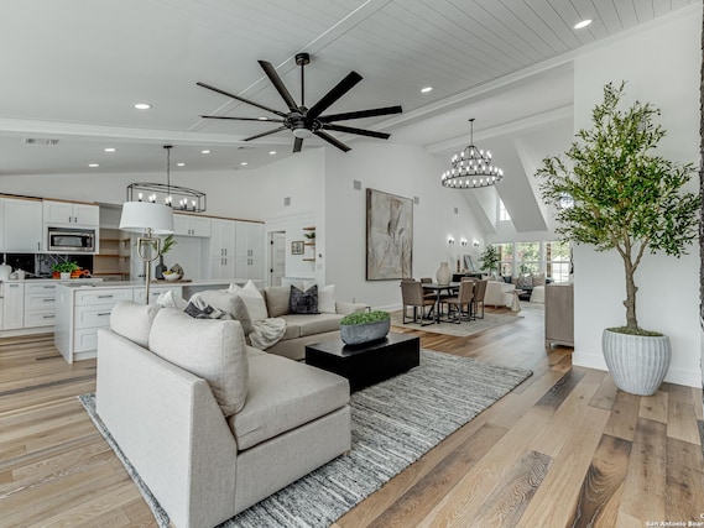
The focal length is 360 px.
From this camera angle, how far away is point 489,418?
8.70 ft

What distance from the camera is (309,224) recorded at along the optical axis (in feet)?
24.3

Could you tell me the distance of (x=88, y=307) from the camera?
13.9 ft

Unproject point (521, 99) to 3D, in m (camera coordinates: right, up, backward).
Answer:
(3.03, 2.93, -6.30)

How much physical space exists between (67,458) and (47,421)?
2.39 feet

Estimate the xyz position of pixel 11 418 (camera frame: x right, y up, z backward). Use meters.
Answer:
(-2.52, -1.15, -2.67)

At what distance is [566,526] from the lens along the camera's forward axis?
155cm

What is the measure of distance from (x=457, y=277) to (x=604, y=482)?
9353 mm

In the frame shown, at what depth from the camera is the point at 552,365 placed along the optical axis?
3.96 metres

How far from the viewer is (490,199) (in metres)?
13.4

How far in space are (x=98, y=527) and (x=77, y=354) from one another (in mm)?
3333

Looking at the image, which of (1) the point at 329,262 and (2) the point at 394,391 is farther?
(1) the point at 329,262

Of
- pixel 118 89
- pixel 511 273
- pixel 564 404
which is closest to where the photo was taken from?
pixel 564 404

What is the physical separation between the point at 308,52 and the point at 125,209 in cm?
238

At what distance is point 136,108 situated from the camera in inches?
165

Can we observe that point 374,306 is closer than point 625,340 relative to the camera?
No

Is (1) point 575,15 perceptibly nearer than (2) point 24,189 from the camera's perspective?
Yes

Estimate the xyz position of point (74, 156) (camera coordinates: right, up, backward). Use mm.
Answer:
(-4162, 1619, -5407)

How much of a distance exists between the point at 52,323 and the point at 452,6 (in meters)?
7.09

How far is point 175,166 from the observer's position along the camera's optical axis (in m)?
7.11

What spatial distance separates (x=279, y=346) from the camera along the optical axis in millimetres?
3864

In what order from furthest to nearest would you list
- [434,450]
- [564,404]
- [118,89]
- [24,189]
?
[24,189]
[118,89]
[564,404]
[434,450]

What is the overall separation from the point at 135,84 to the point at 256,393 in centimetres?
346
